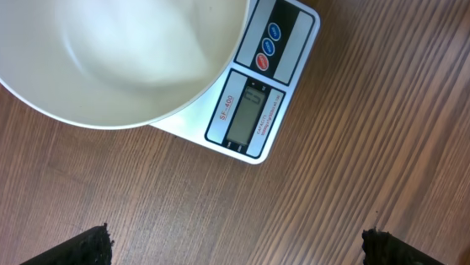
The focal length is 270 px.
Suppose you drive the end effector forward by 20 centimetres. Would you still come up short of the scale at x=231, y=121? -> Nope.
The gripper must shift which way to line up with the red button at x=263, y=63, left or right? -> The side of the gripper that the red button at x=263, y=63 is on is the right.
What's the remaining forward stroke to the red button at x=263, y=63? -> The red button at x=263, y=63 lies ahead of the gripper tips, along the gripper axis, by 18.4 centimetres.
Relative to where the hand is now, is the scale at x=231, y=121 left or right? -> The lateral correction needed for the scale at x=231, y=121 is to the left.
